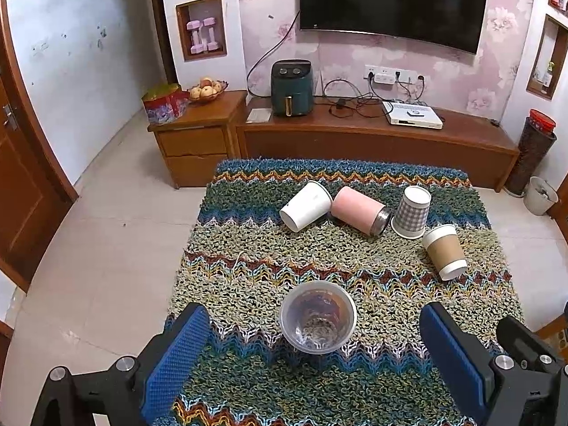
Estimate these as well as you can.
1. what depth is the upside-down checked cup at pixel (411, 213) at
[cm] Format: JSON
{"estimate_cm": 48.4}
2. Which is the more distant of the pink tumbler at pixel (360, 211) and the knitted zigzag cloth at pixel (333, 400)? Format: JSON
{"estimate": "pink tumbler"}
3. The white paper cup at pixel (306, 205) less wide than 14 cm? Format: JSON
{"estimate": true}
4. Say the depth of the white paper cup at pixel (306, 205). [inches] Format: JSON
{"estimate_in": 19.9}
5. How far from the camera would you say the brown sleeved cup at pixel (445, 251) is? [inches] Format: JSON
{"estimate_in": 17.1}
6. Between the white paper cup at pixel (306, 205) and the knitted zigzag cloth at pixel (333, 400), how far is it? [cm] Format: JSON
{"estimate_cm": 33.4}
